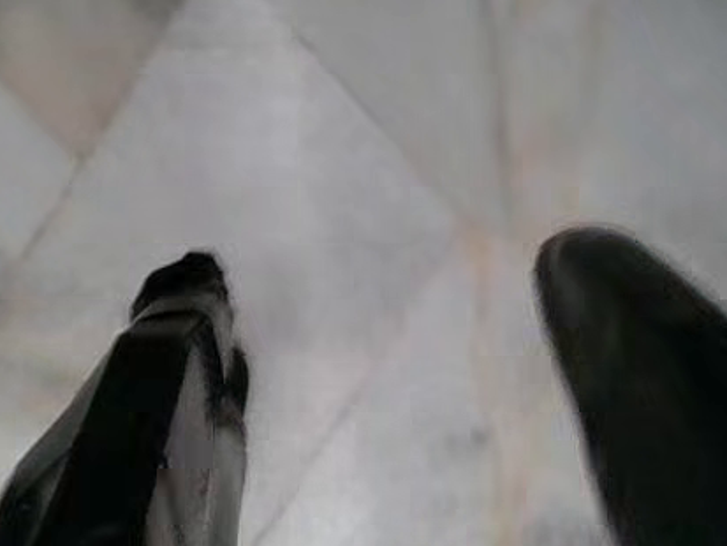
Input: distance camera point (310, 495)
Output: 0.651 m
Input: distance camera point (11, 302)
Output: 0.605 m
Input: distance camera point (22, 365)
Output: 0.609 m
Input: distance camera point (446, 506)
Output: 0.664 m
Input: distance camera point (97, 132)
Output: 0.604 m
